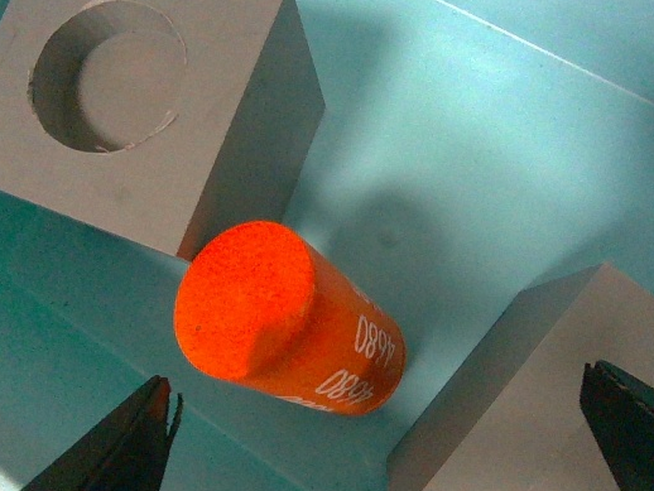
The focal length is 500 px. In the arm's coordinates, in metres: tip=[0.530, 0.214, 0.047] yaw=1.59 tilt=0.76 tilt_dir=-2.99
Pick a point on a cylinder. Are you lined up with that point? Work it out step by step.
Cylinder: at (284, 325)
Spot straight below the gripper: (360, 381)
Error right in the image: about -0.016 m
Error up in the image: about 0.011 m
Image right, in the arm's axes = (cos(yaw), sin(yaw)) = (cos(1.59), sin(1.59)) = (-0.019, 1.000)
Image up, in the arm's axes = (-sin(yaw), cos(yaw)) = (-1.000, -0.019)
Move = error right * image right + error up * image up = -0.016 * (-0.019, 1.000) + 0.011 * (-1.000, -0.019) = (-0.011, -0.016) m
New position = tip + move = (0.530, 0.214) + (-0.011, -0.016) = (0.519, 0.198) m
Length of the move = sqrt((-0.011)^2 + (-0.016)^2) = 0.019 m
Lined up (within 0.02 m)? 0.019 < 0.02, so yes
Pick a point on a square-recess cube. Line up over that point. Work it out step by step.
Square-recess cube: at (543, 414)
Spot straight below the gripper: (360, 381)
Error right in the image: about 0.047 m
Error up in the image: about -0.008 m
Image right, in the arm's axes = (cos(yaw), sin(yaw)) = (cos(1.59), sin(1.59)) = (-0.019, 1.000)
Image up, in the arm's axes = (-sin(yaw), cos(yaw)) = (-1.000, -0.019)
Move = error right * image right + error up * image up = 0.047 * (-0.019, 1.000) + (-0.008) * (-1.000, -0.019) = (0.007, 0.047) m
New position = tip + move = (0.530, 0.214) + (0.007, 0.047) = (0.537, 0.261) m
Length of the move = sqrt(0.007^2 + 0.047^2) = 0.048 m
Lined up before the move (within 0.02 m)? 0.048 >= 0.02, so no
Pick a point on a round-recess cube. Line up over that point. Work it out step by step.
Round-recess cube: at (140, 99)
Spot straight below the gripper: (360, 381)
Error right in the image: about -0.071 m
Error up in the image: about 0.089 m
Image right, in the arm's axes = (cos(yaw), sin(yaw)) = (cos(1.59), sin(1.59)) = (-0.019, 1.000)
Image up, in the arm's axes = (-sin(yaw), cos(yaw)) = (-1.000, -0.019)
Move = error right * image right + error up * image up = -0.071 * (-0.019, 1.000) + 0.089 * (-1.000, -0.019) = (-0.088, -0.073) m
New position = tip + move = (0.530, 0.214) + (-0.088, -0.073) = (0.442, 0.141) m
Length of the move = sqrt((-0.088)^2 + (-0.073)^2) = 0.114 m
Lined up before the move (within 0.02 m)? 0.114 >= 0.02, so no
